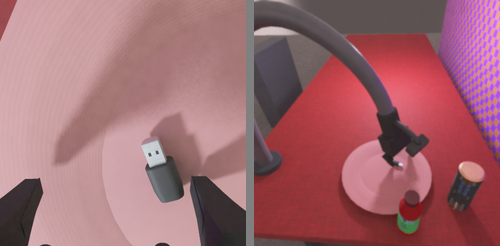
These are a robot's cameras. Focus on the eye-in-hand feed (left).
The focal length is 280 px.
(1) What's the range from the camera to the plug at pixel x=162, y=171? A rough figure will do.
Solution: ~13 cm.
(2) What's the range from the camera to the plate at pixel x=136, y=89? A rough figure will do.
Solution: ~13 cm.
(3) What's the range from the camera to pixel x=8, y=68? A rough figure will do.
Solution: ~13 cm.
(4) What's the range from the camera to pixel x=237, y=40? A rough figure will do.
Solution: ~12 cm.
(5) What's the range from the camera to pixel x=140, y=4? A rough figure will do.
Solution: ~11 cm.
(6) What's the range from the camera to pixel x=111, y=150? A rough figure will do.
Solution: ~14 cm.
